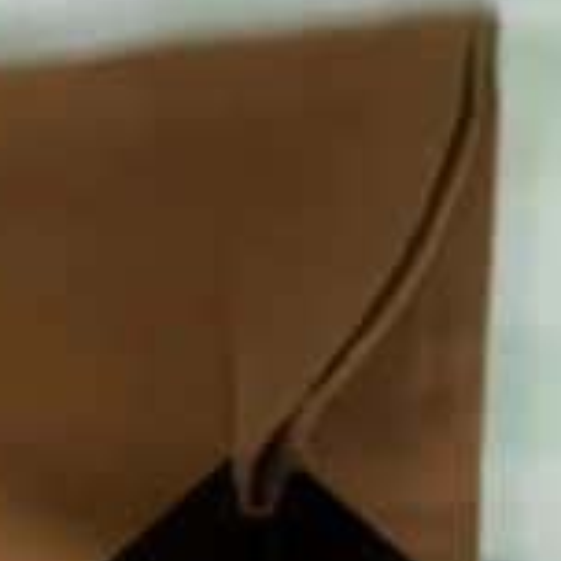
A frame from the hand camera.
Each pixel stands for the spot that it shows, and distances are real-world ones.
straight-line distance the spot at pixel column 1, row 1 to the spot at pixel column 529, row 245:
177mm
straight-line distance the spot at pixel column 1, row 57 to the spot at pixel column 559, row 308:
188mm
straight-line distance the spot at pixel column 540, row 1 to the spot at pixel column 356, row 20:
47mm
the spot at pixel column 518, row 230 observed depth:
230mm
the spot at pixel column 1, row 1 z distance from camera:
268mm
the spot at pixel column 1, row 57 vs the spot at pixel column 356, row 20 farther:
the spot at pixel column 1, row 57
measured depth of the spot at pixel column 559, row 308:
234mm
